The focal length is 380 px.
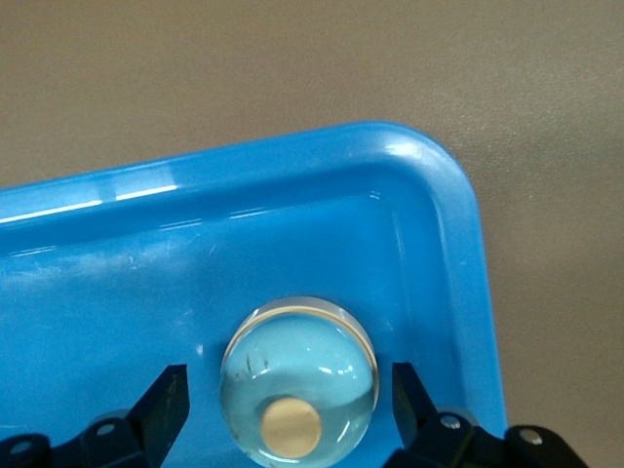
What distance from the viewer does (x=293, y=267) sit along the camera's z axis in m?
0.162

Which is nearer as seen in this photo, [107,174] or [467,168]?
[107,174]

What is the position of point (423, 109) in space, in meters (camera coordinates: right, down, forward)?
(0.045, -0.052, 0.156)

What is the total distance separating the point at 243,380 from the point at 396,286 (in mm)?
72

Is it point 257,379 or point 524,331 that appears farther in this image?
point 524,331

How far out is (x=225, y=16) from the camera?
0.514 feet

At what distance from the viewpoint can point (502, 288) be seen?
6.32 inches

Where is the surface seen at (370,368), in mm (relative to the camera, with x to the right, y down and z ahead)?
(21, 50, 143)

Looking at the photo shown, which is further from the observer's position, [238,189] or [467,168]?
[467,168]

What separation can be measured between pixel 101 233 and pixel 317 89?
0.110 metres

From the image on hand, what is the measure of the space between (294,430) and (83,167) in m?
0.141

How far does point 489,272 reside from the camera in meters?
0.160

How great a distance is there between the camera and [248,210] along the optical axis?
0.158 meters

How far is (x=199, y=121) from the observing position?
0.528ft

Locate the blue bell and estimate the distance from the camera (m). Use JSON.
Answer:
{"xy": [299, 375], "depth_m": 0.130}

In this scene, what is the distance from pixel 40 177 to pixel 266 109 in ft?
0.348

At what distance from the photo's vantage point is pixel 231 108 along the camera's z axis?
0.525ft

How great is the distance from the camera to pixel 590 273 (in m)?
0.158
